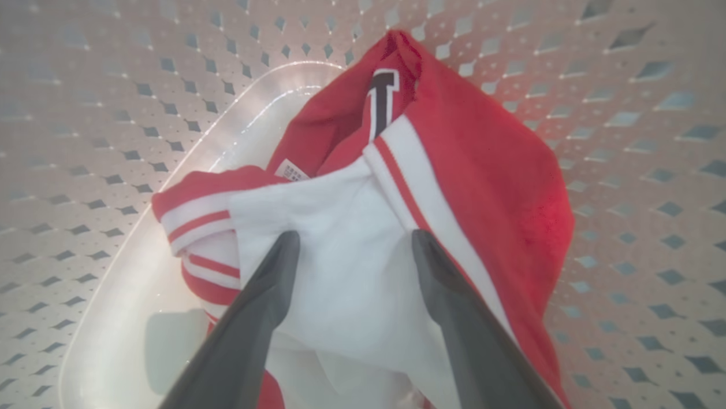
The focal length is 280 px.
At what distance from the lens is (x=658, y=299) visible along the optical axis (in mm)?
92

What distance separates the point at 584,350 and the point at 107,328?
0.731ft

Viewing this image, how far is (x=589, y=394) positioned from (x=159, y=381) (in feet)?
0.68

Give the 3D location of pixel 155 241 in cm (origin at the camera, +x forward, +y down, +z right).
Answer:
(14.0, 1.9, -10.5)

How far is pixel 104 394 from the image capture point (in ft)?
0.46

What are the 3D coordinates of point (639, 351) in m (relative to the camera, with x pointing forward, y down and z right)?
(0.096, 0.052, 0.098)

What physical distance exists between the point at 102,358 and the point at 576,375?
226 millimetres

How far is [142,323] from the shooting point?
0.15 m

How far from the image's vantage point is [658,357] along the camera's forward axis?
9.1cm

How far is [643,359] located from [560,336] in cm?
3.1

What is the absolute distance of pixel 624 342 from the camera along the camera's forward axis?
0.10 m

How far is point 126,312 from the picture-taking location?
0.14 metres

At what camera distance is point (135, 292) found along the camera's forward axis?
0.14m

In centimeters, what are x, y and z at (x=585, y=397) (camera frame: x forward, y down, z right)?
(10.8, 7.6, 8.8)

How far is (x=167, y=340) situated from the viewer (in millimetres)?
151

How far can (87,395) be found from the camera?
136mm
